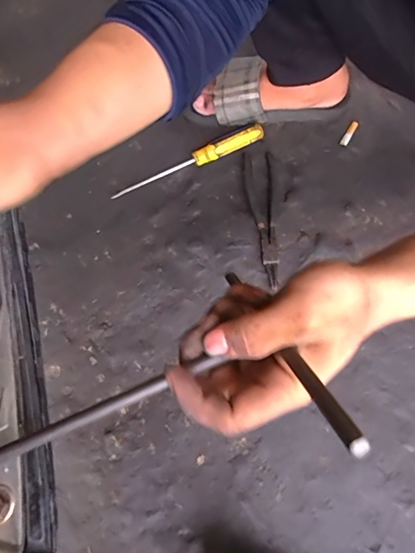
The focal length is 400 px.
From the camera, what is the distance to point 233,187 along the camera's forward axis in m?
0.621

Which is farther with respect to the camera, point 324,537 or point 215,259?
point 215,259

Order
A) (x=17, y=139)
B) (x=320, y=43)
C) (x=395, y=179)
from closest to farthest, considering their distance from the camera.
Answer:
1. (x=17, y=139)
2. (x=320, y=43)
3. (x=395, y=179)

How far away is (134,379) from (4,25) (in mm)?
681

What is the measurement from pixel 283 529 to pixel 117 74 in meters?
0.499

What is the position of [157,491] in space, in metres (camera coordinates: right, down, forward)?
(-0.062, 0.264, 0.491)

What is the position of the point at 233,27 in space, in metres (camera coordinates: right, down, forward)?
(0.022, -0.209, 0.335)

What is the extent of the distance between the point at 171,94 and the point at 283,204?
33.7 centimetres

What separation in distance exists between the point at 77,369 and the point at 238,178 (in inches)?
14.55

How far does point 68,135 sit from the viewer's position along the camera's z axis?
0.232 m

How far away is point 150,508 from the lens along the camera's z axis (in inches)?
19.06

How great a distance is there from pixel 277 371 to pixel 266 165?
1.580 ft

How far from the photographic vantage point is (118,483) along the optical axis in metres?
0.493

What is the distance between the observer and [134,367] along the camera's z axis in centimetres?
54.8

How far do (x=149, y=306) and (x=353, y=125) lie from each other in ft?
1.425

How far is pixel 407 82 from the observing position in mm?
463

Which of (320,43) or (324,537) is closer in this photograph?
(324,537)

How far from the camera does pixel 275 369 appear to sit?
21.3 centimetres

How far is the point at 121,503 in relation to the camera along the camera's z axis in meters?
0.487

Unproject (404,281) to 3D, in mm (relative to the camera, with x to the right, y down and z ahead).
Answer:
(120, 3, 243)

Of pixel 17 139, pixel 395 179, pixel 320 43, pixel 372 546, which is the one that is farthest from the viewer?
pixel 395 179

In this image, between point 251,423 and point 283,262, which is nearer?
point 251,423

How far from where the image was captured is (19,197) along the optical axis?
8.40 inches
